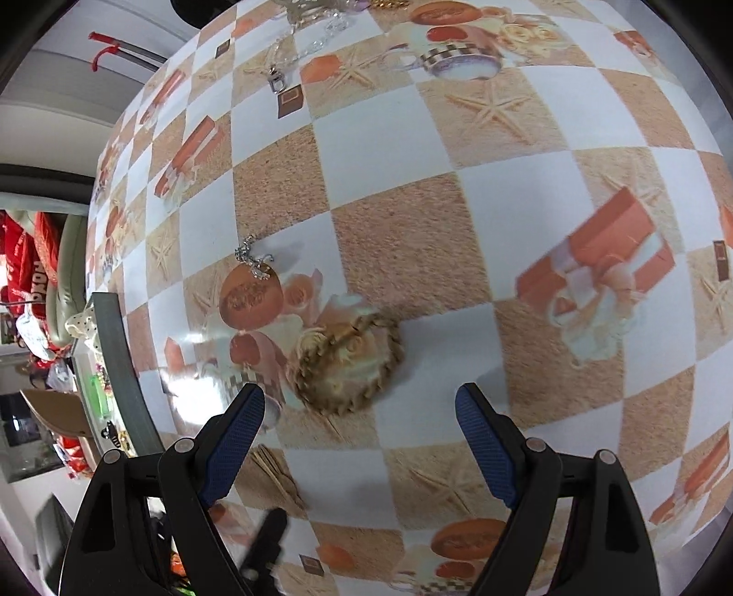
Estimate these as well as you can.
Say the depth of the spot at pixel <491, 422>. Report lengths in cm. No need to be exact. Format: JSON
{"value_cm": 8}
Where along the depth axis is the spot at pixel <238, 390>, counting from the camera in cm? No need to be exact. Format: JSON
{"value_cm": 17}
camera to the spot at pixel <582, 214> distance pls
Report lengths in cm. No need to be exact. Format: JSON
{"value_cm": 10}
